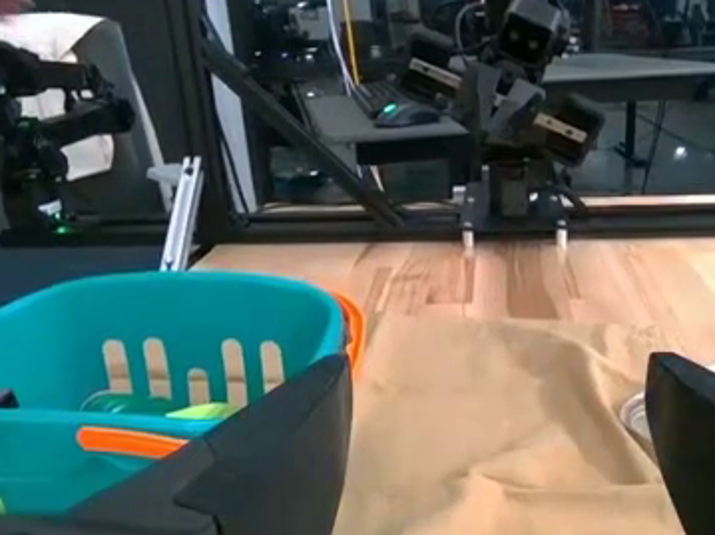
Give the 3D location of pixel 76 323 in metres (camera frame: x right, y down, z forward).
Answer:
(-0.177, 0.036, 0.439)

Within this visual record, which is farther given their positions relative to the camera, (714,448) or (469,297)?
(469,297)

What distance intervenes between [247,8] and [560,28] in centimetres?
342.8

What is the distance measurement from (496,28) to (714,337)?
332 millimetres

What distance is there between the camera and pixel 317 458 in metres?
0.086

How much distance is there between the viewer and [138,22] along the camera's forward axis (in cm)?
313.5

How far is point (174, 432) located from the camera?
26.6cm

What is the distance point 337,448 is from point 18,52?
34.00 inches

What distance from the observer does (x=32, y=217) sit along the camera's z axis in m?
0.878

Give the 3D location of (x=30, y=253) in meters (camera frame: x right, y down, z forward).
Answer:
(-0.404, -0.017, 0.867)

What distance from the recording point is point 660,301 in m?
0.552

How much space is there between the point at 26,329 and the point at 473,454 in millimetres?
284

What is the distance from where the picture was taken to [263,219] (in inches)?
33.52

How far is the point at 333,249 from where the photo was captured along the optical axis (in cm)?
77.1

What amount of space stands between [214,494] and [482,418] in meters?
0.371

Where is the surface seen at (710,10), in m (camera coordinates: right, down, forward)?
(1.883, -1.379, 3.225)

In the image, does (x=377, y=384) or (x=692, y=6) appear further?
(x=692, y=6)

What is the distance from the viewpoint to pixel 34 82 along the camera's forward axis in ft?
2.750

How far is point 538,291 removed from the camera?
597mm

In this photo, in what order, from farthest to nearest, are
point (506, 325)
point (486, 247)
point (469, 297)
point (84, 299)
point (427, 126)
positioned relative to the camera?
1. point (427, 126)
2. point (486, 247)
3. point (469, 297)
4. point (506, 325)
5. point (84, 299)

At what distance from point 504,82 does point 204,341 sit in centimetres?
33.6

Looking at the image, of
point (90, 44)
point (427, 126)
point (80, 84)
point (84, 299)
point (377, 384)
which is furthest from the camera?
point (90, 44)

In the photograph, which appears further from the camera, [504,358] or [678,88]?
[678,88]
